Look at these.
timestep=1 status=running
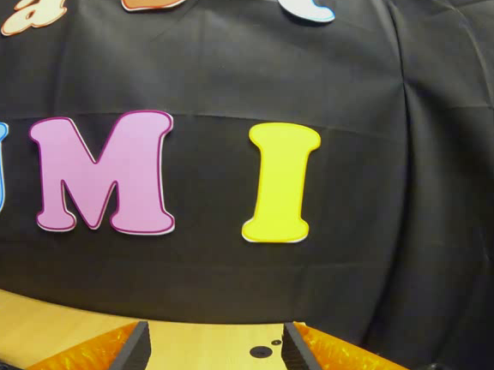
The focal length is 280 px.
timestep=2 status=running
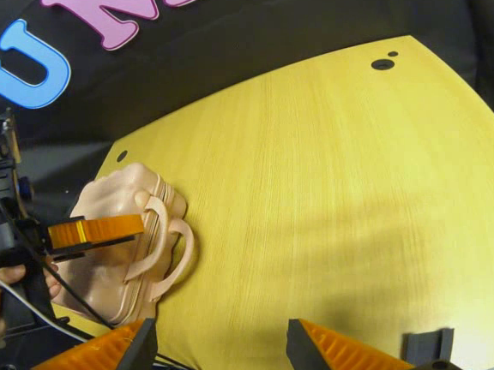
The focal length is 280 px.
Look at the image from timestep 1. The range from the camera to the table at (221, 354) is 52.5 centimeters.
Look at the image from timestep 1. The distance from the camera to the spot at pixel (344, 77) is 60.1 centimeters.
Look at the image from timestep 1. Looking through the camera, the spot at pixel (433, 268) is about 56.9 centimeters away.
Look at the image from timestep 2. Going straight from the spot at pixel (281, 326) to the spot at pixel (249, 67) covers 66.7 centimeters.
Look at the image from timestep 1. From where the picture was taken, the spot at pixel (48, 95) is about 49.6 centimeters away.
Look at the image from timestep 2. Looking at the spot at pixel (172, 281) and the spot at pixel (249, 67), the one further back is the spot at pixel (249, 67).
